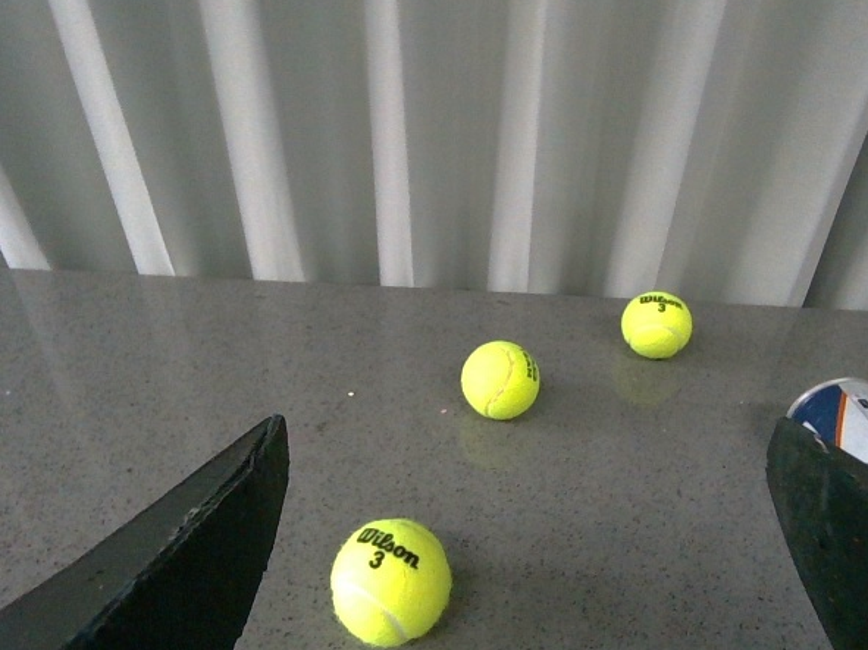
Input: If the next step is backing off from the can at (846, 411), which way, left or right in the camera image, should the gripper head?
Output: left
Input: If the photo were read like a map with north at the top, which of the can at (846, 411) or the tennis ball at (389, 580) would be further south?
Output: the tennis ball
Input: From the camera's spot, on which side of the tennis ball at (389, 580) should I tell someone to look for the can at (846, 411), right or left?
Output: right
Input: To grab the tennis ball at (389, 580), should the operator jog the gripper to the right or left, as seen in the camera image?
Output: left
